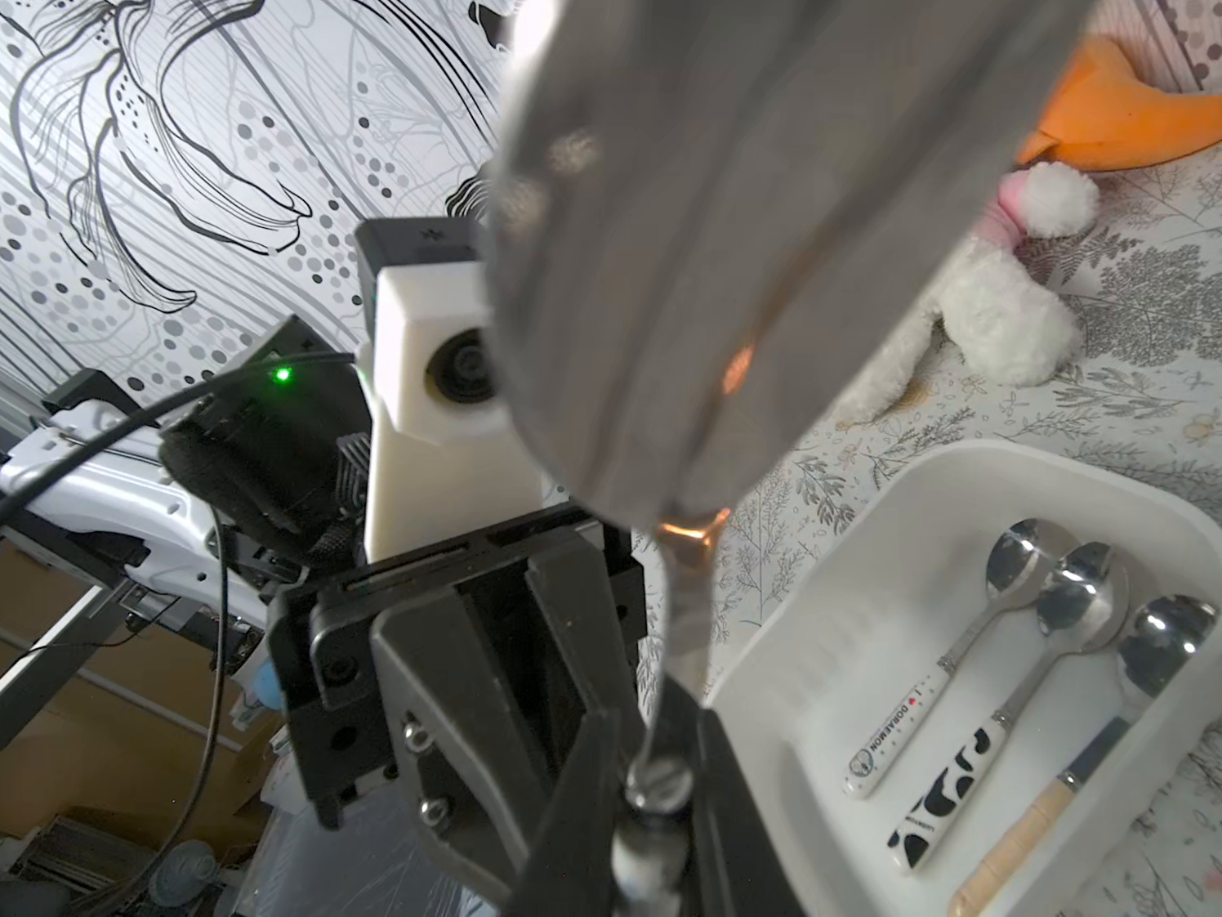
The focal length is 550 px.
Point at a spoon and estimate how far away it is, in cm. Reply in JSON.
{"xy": [1036, 540], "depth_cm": 30.5}
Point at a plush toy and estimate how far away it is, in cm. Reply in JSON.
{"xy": [1014, 333], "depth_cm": 37.5}
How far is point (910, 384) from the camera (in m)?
0.476
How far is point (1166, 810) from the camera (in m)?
0.220
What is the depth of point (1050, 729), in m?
0.260
